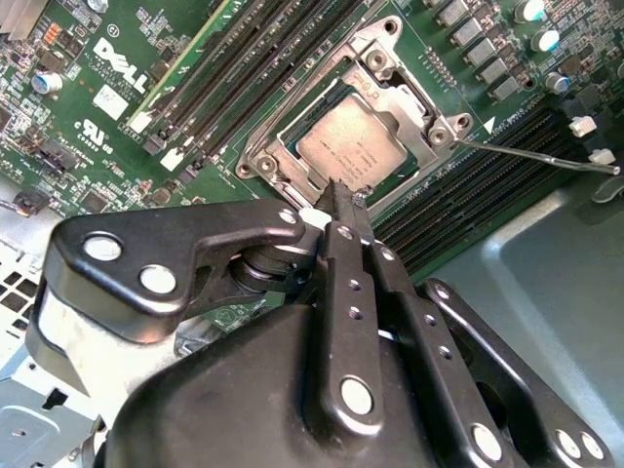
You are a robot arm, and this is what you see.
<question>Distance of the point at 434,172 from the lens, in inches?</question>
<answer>7.8 in.</answer>
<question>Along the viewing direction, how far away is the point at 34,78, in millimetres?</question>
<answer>169 mm.</answer>
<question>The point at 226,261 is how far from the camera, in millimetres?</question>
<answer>98 mm.</answer>
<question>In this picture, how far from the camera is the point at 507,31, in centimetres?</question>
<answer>16.4 cm.</answer>
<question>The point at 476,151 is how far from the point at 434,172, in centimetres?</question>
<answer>2.2 cm.</answer>
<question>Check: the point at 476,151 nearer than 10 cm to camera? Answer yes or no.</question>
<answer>No.</answer>
